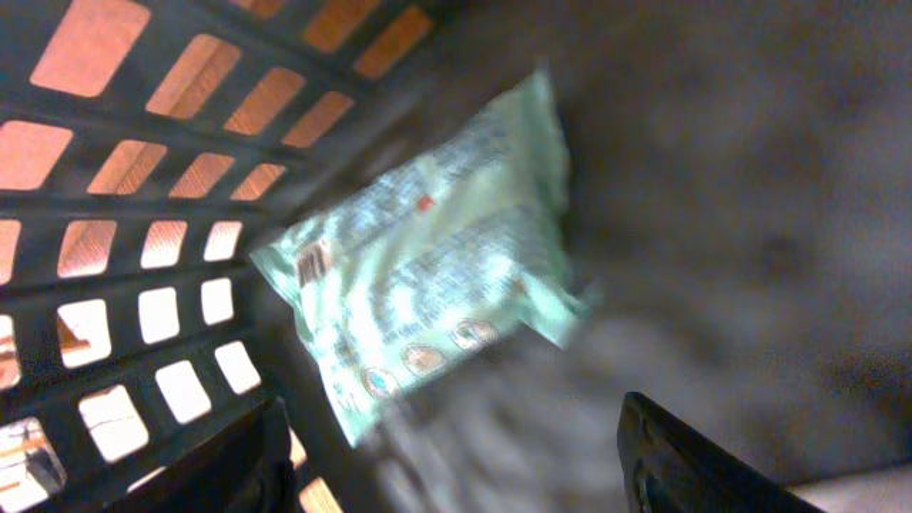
need the TCP aimed at the light-green pouch at [416, 271], camera frame up or down?

up

From the fingertips, how far forward (along the gripper axis) is the light-green pouch at [416, 271]?

4.5 centimetres

Should the TCP slide left or right to align with the light-green pouch at [416, 271]?

left

